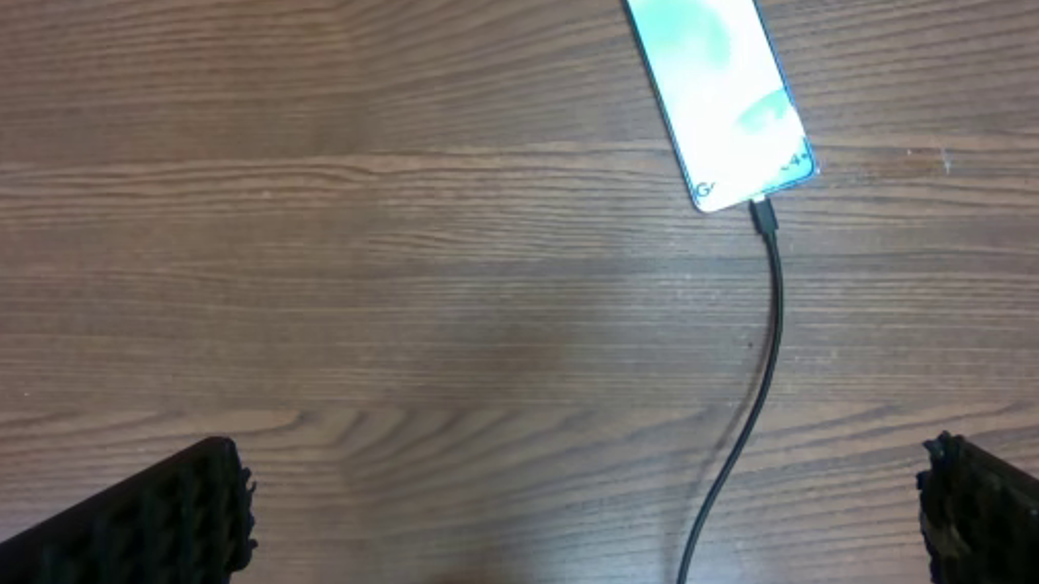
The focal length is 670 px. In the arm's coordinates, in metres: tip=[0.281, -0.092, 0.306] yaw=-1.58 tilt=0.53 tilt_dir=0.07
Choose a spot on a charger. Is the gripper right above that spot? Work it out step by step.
Charger: pixel (777, 316)
Spot straight below the gripper: (588, 338)
Error right in the picture ≈ 0.112 m
Error up in the picture ≈ 0.015 m
Picture right, in the arm's axes = (cos(yaw), sin(yaw)) = (cos(-1.58), sin(-1.58)) = (-0.009, -1.000)
Picture up, in the arm's axes = (-sin(yaw), cos(yaw)) = (1.000, -0.009)
Move = error right × picture right + error up × picture up = 0.112 × (-0.009, -1.000) + 0.015 × (1.000, -0.009) = (0.014, -0.112) m
New position = tip + move = (0.281, -0.092) + (0.014, -0.112) = (0.295, -0.204) m
Distance to move = √(0.014² + (-0.112)²) = 0.113 m
Lined up (within 0.02 m)? 0.113 ≥ 0.02, so no
